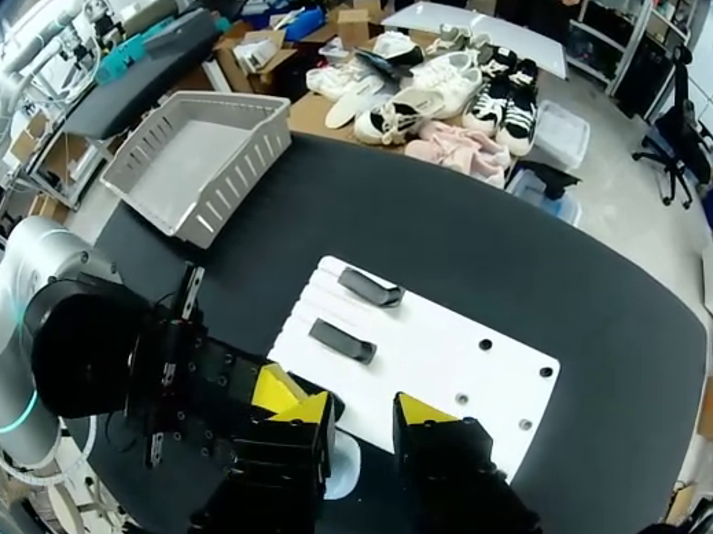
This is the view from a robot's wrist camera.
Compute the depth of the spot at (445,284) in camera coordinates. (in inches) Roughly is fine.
About 12 in

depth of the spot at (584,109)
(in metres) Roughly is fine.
About 1.48 m

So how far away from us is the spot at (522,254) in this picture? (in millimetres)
About 314 mm

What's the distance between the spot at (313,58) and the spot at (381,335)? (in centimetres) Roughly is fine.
About 190 cm

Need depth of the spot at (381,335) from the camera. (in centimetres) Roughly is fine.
About 29 cm

